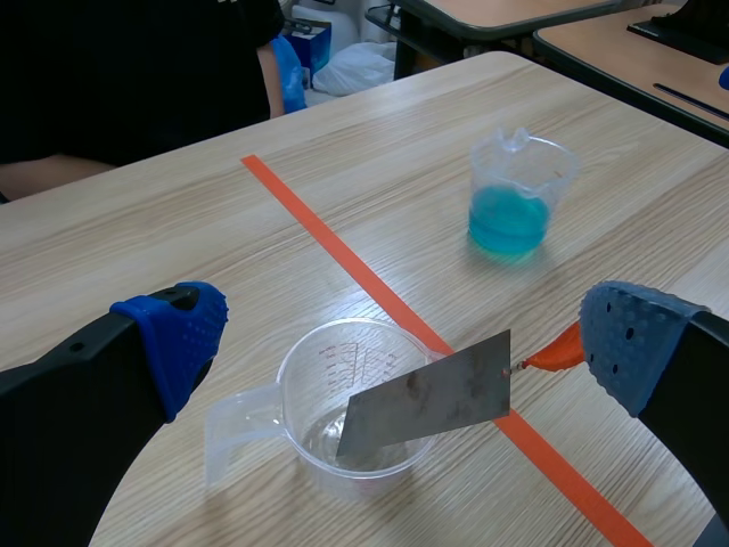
whether the spot at pixel (43, 324) is farther from the viewer than the spot at pixel (671, 401)
(Y/N) Y
Which object has the greater depth, the spot at pixel (648, 482) or the spot at pixel (13, 234)? the spot at pixel (13, 234)
Could you estimate how far the spot at pixel (589, 484) is from the camera in millimeters? 300mm
What's the depth of the spot at pixel (368, 353) in this frame in millimeters? 284mm
For this image, determine the depth of the spot at pixel (334, 45). In millimeters, please. 2601mm
